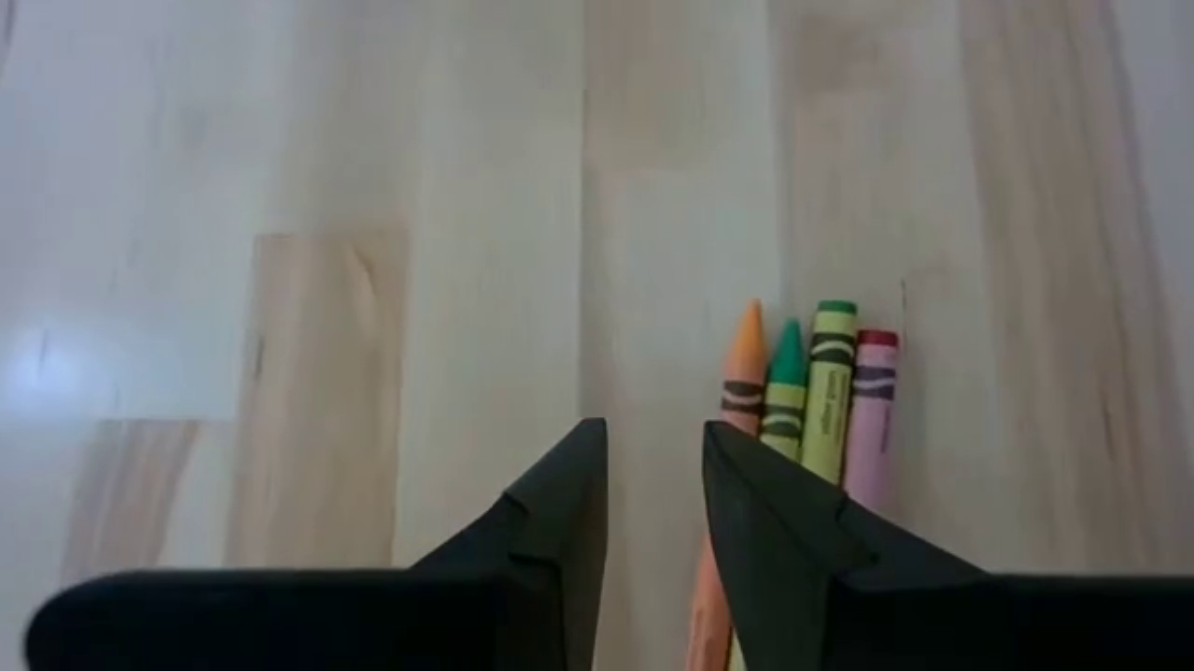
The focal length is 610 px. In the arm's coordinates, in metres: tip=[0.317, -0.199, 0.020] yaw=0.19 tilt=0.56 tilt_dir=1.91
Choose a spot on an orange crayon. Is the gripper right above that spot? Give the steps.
Orange crayon: pixel (749, 351)
Spot straight below the gripper: (659, 449)
Error right in the image ≈ 0.020 m
Error up in the image ≈ 0.021 m
Image right, in the arm's axes = (cos(yaw), sin(yaw)) = (cos(0.19), sin(0.19)) = (0.982, 0.189)
Image up, in the arm's axes = (-sin(yaw), cos(yaw)) = (-0.189, 0.982)
Move = error right × image right + error up × image up = 0.020 × (0.982, 0.189) + 0.021 × (-0.189, 0.982) = (0.016, 0.024) m
New position = tip + move = (0.317, -0.199) + (0.016, 0.024) = (0.333, -0.175) m
Distance to move = √(0.016² + 0.024²) = 0.029 m
Lined up (within 0.02 m)? 0.029 ≥ 0.02, so no
